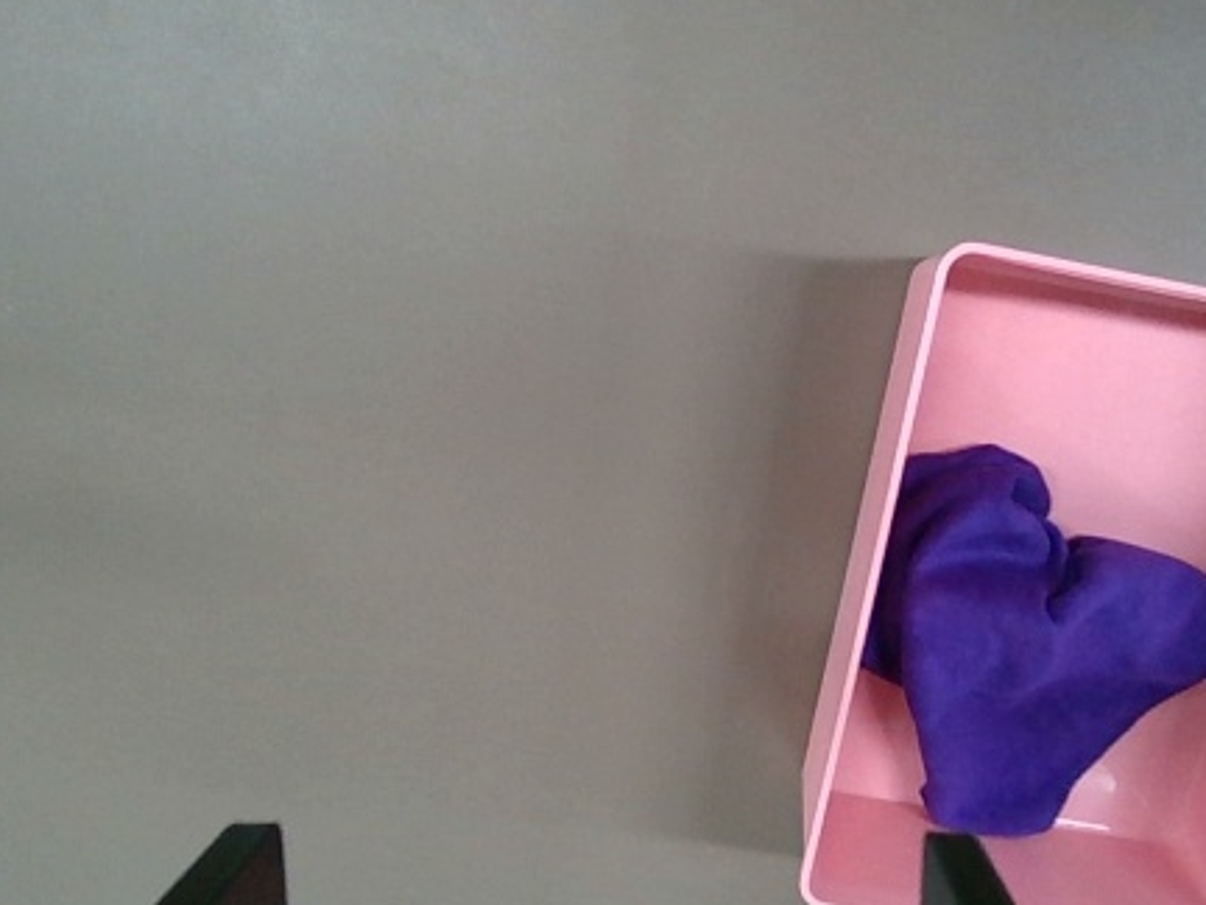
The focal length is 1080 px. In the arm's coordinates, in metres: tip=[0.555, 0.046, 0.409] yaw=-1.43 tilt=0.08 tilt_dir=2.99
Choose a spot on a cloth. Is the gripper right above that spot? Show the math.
Cloth: pixel (1042, 655)
Going straight down, the gripper lands at: (675, 419)
Error right in the image ≈ 0.186 m
Error up in the image ≈ -0.117 m
Image right, in the arm's axes = (cos(yaw), sin(yaw)) = (cos(-1.43), sin(-1.43)) = (0.140, -0.990)
Image up, in the arm's axes = (-sin(yaw), cos(yaw)) = (0.990, 0.140)
Move = error right × image right + error up × image up = 0.186 × (0.140, -0.990) + (-0.117) × (0.990, 0.140) = (-0.090, -0.201) m
Target = tip + move = (0.555, 0.046) + (-0.090, -0.201) = (0.465, -0.155) m
Distance to move = √((-0.090)² + (-0.201)²) = 0.220 m
Lined up (within 0.02 m)? 0.220 ≥ 0.02, so no
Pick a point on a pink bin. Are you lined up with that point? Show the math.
Pink bin: pixel (861, 596)
Going straight down, the gripper lands at: (675, 419)
Error right in the image ≈ 0.086 m
Error up in the image ≈ -0.070 m
Image right, in the arm's axes = (cos(yaw), sin(yaw)) = (cos(-1.43), sin(-1.43)) = (0.140, -0.990)
Image up, in the arm's axes = (-sin(yaw), cos(yaw)) = (0.990, 0.140)
Move = error right × image right + error up × image up = 0.086 × (0.140, -0.990) + (-0.070) × (0.990, 0.140) = (-0.057, -0.095) m
Target = tip + move = (0.555, 0.046) + (-0.057, -0.095) = (0.498, -0.049) m
Distance to move = √((-0.057)² + (-0.095)²) = 0.111 m
Lined up (within 0.02 m)? 0.111 ≥ 0.02, so no
